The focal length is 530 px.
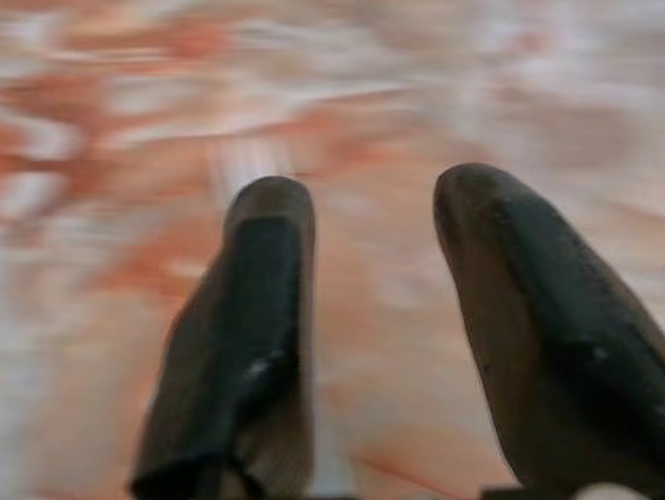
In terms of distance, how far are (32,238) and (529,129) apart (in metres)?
0.242

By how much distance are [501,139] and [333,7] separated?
0.531 feet

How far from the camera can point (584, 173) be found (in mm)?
255

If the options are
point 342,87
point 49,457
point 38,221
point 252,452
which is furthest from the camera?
point 342,87

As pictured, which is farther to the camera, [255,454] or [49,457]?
[49,457]

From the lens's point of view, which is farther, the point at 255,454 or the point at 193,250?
the point at 193,250

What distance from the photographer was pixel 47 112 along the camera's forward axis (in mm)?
257

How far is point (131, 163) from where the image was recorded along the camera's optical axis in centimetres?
23.7

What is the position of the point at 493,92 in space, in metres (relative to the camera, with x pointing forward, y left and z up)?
(0.297, -0.092, 0.090)

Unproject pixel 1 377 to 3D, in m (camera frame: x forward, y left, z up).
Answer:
(0.171, 0.108, -0.041)

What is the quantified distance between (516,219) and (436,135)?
0.201 m

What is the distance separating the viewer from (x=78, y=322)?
0.185 meters

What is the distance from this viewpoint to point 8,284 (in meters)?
0.193

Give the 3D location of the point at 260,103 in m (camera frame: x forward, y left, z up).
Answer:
(0.273, 0.039, 0.078)

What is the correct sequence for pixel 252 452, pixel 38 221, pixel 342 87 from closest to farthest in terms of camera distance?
1. pixel 252 452
2. pixel 38 221
3. pixel 342 87

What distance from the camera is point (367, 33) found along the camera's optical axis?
1.084 ft

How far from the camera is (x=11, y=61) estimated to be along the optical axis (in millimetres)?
283

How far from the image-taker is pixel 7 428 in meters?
0.161

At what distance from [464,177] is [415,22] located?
11.25 inches

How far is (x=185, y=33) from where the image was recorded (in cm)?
31.2

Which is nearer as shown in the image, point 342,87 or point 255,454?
point 255,454

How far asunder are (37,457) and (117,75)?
20.2 centimetres
